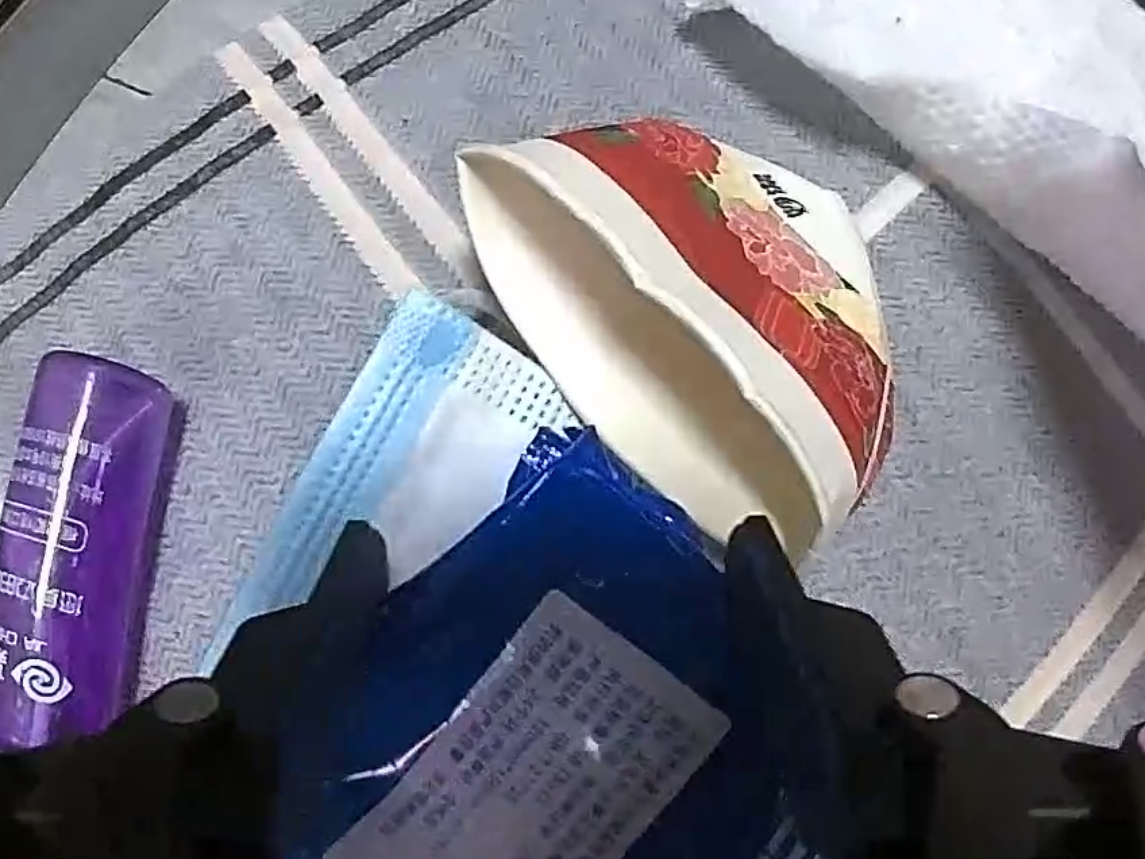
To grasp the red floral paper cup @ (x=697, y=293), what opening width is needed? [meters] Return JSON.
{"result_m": 0.084}
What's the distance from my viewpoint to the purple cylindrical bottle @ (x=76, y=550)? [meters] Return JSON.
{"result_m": 0.141}
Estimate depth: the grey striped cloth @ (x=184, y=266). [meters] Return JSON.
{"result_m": 0.191}
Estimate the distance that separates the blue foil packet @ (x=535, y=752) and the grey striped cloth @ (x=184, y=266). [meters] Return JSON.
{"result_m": 0.142}
